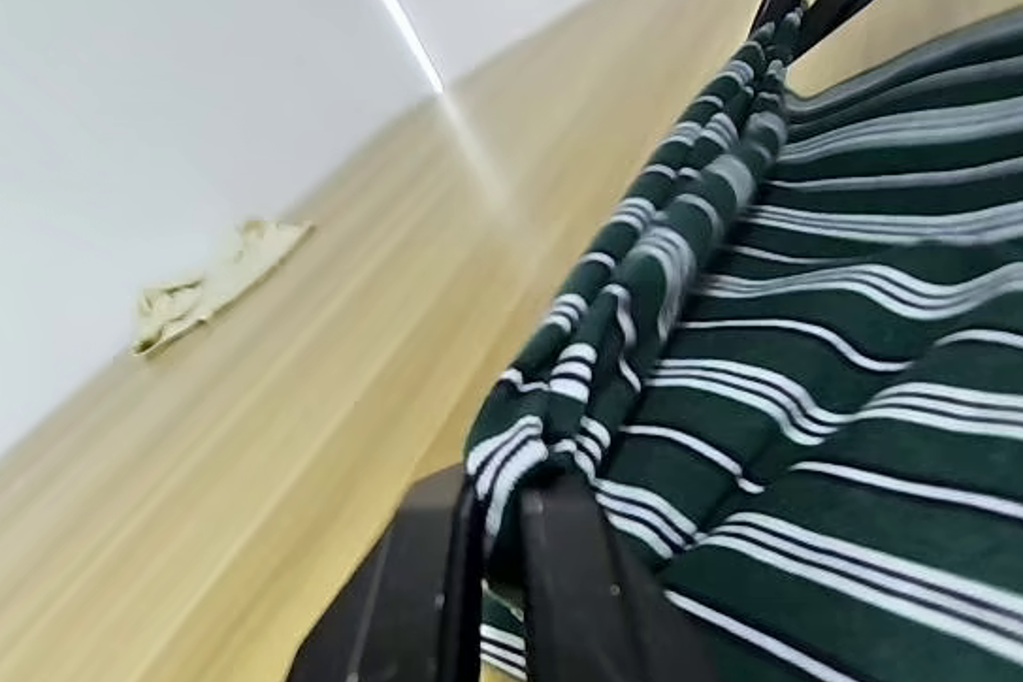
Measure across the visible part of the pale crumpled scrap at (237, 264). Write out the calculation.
Physical size ≈ 22.3 cm
Edge pixels: (132, 337), (297, 224)
Size in pixels = √((297 - 132)² + (337 - 224)²) = 200 px
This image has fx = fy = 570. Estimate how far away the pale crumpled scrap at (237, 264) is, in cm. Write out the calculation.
Depth = focal length × physical size / size in pixels = 570 × 22.3 / 200 = 63.6 cm
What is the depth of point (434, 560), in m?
0.071
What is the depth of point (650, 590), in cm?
6.7
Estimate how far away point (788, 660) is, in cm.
9.2
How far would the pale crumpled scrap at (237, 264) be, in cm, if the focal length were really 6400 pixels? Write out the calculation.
Depth = focal length × physical size / size in pixels = 6400 × 22.3 / 200 = 713.6 cm
